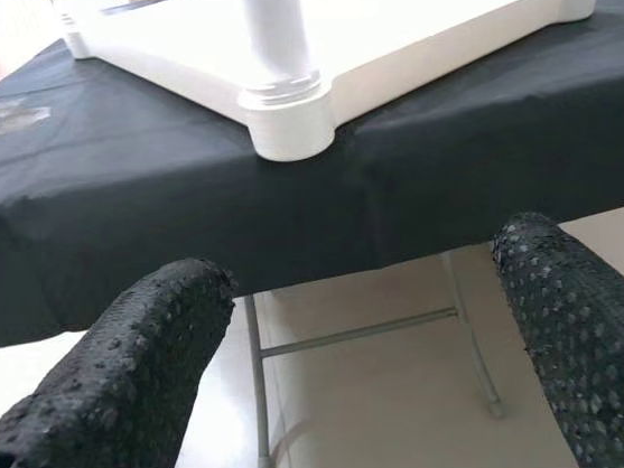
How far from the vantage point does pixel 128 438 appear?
62 mm

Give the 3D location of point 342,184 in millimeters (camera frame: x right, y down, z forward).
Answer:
(19, -32, 289)

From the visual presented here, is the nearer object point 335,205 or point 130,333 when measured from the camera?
point 130,333

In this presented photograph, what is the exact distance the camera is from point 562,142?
291 mm

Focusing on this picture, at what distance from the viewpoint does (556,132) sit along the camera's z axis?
289 mm

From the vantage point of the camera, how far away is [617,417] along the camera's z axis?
2.44 inches

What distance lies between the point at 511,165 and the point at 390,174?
0.267 ft

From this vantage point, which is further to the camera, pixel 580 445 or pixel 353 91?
pixel 353 91

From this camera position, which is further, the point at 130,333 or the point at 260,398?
the point at 260,398

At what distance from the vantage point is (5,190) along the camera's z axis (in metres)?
0.307

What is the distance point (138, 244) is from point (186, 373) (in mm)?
238

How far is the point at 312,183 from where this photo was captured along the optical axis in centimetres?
28.8

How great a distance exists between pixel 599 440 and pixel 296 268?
9.70 inches

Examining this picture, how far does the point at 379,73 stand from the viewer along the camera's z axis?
0.945 feet

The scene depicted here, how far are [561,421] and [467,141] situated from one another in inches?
9.25

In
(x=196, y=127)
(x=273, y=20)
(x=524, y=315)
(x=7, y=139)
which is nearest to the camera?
(x=524, y=315)

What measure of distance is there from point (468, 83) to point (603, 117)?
0.294 ft

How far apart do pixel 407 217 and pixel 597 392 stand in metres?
0.236

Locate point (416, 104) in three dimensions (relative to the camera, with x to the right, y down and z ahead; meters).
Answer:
(0.069, -0.086, 0.299)

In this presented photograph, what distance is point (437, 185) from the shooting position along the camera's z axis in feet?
0.962

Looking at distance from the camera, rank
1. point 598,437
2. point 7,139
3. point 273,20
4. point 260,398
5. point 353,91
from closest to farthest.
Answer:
point 598,437
point 273,20
point 353,91
point 7,139
point 260,398

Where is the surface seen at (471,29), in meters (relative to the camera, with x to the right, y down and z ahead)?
(0.119, -0.153, 0.333)

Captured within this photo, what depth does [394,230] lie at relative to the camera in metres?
0.301
